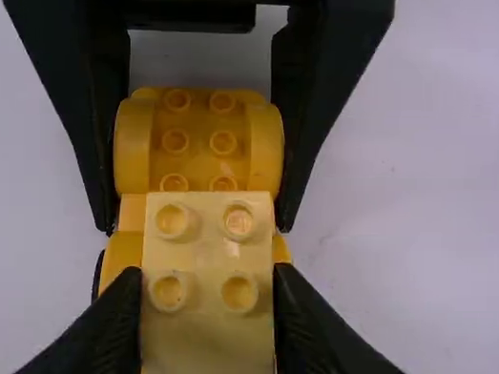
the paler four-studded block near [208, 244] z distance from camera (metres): 0.091
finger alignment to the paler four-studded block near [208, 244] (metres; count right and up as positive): -0.001, 0.012
